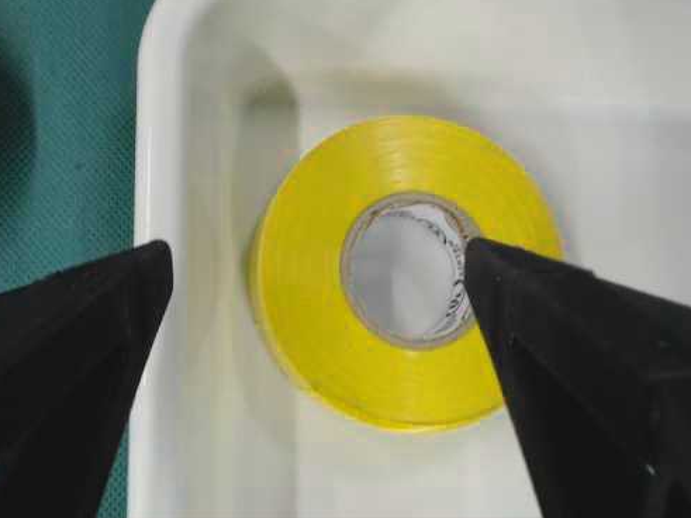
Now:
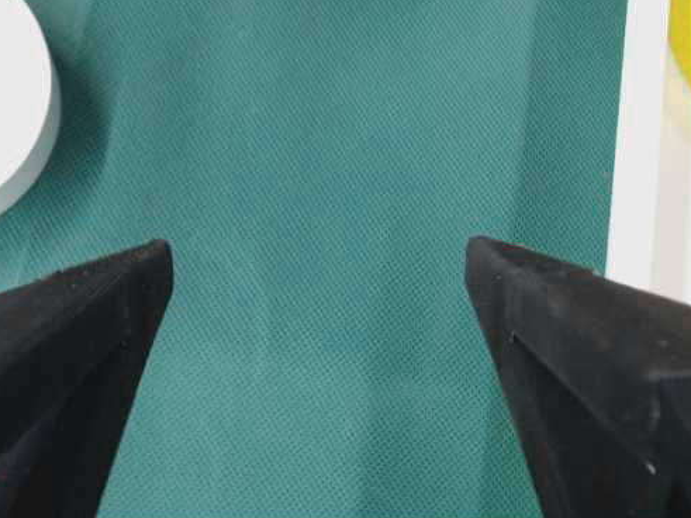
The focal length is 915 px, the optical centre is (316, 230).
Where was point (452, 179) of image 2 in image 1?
out of view
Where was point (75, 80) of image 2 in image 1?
out of view
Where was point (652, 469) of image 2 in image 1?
on the gripper
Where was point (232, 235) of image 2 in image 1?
out of view
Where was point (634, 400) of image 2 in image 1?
on the gripper
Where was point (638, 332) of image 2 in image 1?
on the gripper
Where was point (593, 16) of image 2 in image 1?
hidden
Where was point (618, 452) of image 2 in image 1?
on the gripper
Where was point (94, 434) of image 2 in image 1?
on the gripper
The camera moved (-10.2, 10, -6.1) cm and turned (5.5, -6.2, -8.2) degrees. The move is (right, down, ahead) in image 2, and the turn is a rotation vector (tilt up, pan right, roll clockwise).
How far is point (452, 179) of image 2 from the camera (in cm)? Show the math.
Same point in image 1: out of view, so can't triangulate
Estimated depth ≈ 26.4 cm
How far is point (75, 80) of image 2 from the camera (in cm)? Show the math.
Same point in image 1: out of view, so can't triangulate
Estimated depth ≈ 25.5 cm
